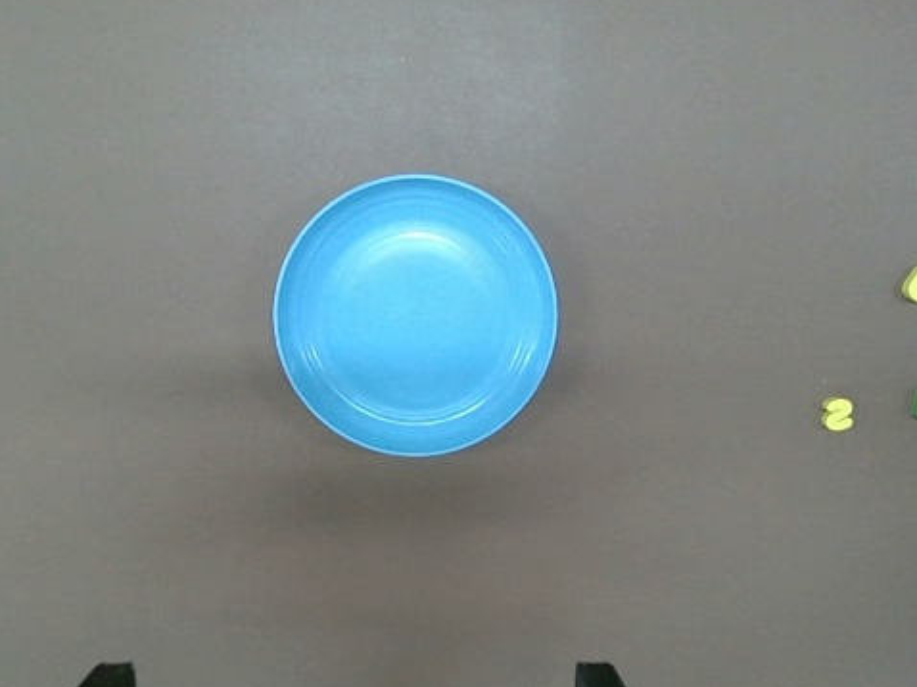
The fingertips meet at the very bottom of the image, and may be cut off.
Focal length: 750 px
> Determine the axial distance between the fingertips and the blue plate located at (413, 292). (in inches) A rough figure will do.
15
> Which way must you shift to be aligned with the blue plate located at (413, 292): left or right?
right
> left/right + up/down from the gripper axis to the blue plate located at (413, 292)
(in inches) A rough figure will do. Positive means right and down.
1, -4
